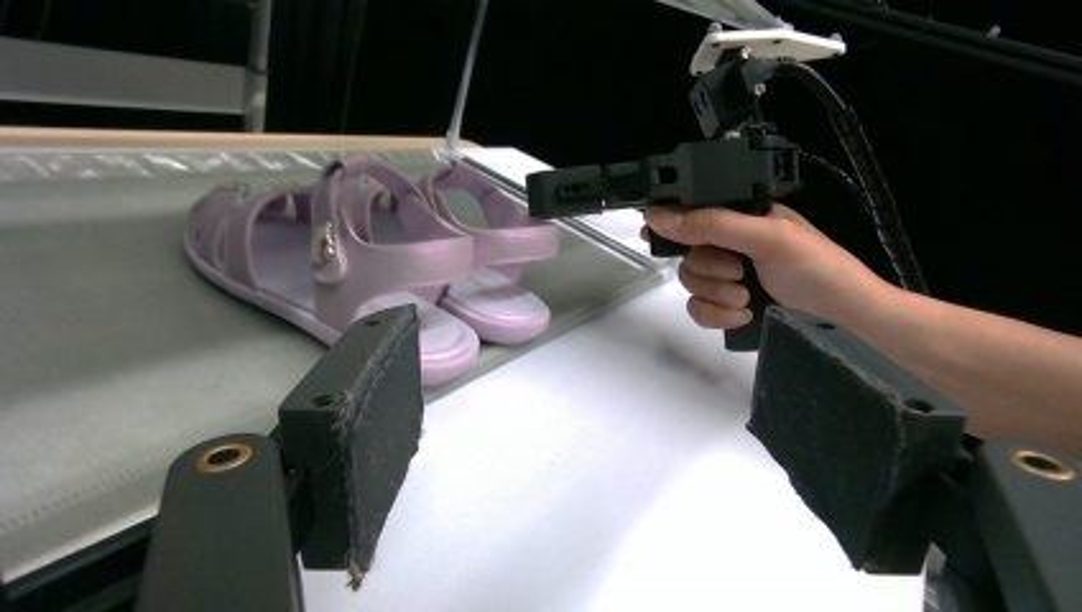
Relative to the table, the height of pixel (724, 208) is 100 mm.
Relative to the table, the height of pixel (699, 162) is 118 mm.
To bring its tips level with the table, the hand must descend 104 mm.
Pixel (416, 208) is 59 mm above the table.
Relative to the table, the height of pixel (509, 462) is 0 mm.
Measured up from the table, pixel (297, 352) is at 0 mm.
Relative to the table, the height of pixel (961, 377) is 66 mm.
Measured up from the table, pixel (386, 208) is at 52 mm.
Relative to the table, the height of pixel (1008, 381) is 73 mm.
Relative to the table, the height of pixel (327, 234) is 58 mm.
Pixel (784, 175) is 124 mm above the table.
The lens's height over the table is 158 mm.
